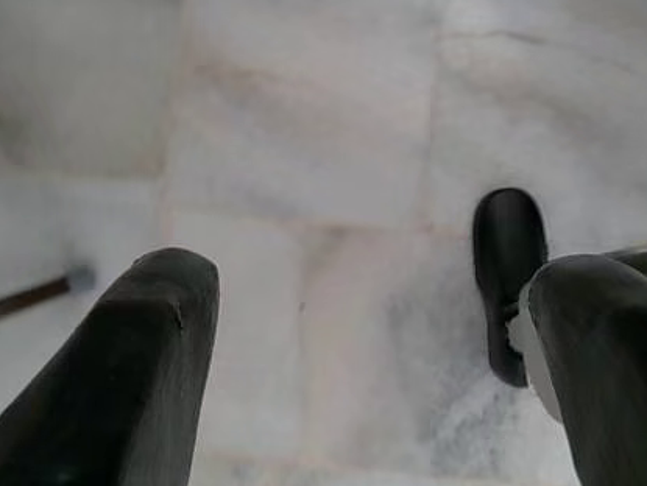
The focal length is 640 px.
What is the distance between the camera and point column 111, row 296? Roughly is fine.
Roughly 8 cm.

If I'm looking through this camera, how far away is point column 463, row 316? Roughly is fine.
Roughly 63 cm.

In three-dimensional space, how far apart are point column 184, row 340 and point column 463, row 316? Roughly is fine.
Roughly 58 cm.

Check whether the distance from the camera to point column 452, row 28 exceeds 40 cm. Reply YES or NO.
YES.

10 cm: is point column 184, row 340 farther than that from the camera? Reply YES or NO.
NO.

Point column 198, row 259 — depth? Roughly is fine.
Roughly 10 cm.

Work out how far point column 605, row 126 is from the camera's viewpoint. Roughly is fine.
Roughly 61 cm.

